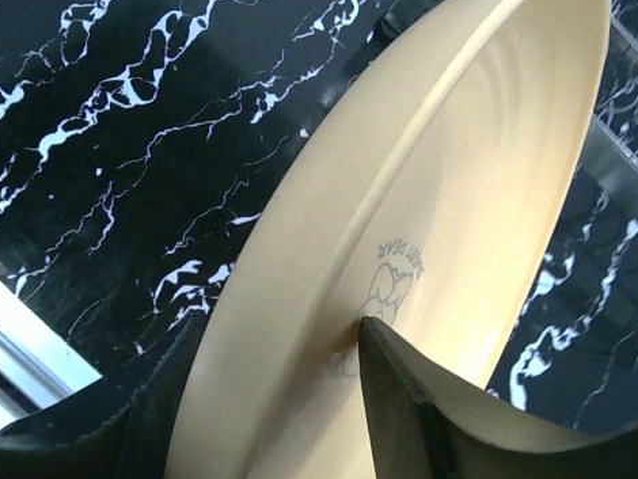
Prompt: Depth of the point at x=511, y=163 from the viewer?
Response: 7.5 in

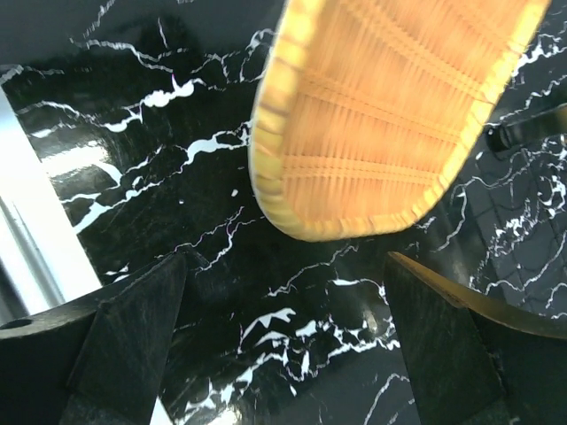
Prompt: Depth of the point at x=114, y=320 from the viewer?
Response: 3.5 in

